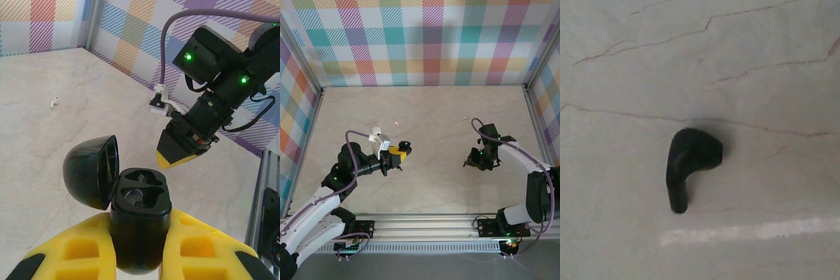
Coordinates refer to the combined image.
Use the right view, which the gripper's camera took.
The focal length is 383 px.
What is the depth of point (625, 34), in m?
0.118
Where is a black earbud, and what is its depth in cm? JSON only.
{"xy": [690, 167], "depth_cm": 11.7}
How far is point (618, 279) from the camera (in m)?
0.161
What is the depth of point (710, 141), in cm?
11.5
